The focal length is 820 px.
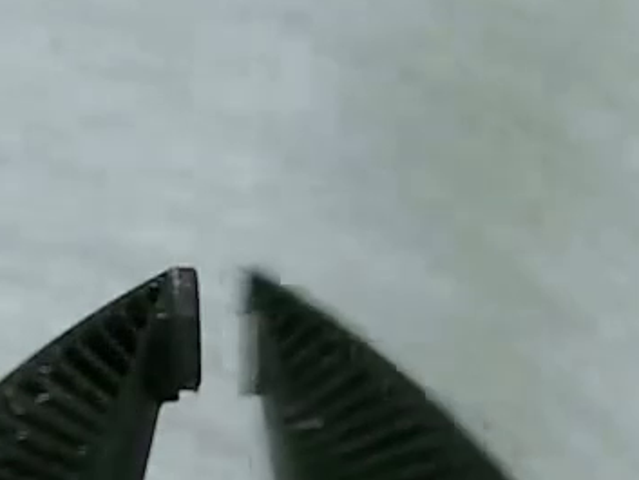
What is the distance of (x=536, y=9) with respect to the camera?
25.2 cm

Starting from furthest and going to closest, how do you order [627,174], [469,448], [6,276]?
[627,174] → [6,276] → [469,448]

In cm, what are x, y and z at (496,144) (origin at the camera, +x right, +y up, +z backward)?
(5.3, 2.9, -25.1)

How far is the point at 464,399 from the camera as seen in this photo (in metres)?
0.253

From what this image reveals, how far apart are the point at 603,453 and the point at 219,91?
156 mm

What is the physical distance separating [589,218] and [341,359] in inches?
6.71

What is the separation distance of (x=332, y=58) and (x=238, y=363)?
0.302 feet

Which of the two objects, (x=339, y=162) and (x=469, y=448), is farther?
(x=339, y=162)

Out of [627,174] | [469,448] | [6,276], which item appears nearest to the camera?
[469,448]

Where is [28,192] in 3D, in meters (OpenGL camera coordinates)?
(-0.081, 0.013, -0.223)

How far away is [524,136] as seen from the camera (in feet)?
0.831

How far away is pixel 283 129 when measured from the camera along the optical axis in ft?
0.777

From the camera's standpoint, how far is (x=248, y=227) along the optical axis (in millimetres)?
236

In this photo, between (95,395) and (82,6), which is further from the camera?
(82,6)

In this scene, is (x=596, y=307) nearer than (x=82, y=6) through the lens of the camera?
No

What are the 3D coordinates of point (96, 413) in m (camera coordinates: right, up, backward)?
(-0.026, -0.020, -0.097)

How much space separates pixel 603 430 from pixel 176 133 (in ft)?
0.507

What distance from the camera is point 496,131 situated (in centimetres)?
25.1

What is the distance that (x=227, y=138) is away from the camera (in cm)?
23.3

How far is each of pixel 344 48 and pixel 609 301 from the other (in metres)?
0.110

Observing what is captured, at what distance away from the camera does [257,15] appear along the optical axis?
9.22 inches

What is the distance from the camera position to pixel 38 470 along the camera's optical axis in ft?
0.286

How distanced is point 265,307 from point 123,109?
0.124 metres
